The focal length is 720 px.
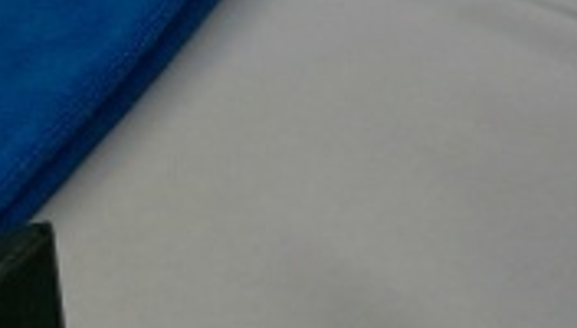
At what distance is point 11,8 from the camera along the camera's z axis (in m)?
0.26

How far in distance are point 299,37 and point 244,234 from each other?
78 mm

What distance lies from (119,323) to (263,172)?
5.6 centimetres

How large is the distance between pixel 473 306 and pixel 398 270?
0.02 meters

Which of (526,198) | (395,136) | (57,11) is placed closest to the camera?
(526,198)

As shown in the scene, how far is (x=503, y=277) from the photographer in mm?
162

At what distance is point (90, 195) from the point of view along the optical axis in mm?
207

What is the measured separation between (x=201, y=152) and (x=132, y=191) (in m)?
0.02

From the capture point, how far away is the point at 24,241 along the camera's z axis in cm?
8.6

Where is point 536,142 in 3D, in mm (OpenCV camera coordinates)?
(65, -5, 186)

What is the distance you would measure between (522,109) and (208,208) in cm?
9.0

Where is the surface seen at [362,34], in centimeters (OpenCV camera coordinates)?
(2.4, -4.1, 22.9)

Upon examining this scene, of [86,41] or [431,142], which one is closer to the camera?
[431,142]

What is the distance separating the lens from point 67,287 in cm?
18.6

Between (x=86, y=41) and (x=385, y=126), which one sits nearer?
(x=385, y=126)

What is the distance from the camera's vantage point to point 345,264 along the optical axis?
173 mm

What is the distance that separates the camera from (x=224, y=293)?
17.5 cm

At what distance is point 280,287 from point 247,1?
11.9 centimetres

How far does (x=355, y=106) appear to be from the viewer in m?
0.21

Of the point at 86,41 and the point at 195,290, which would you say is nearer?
the point at 195,290

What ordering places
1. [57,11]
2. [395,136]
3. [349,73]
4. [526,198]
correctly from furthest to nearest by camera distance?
[57,11], [349,73], [395,136], [526,198]

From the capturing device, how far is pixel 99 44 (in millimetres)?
227

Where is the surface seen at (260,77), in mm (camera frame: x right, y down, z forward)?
(-9, -27, 226)
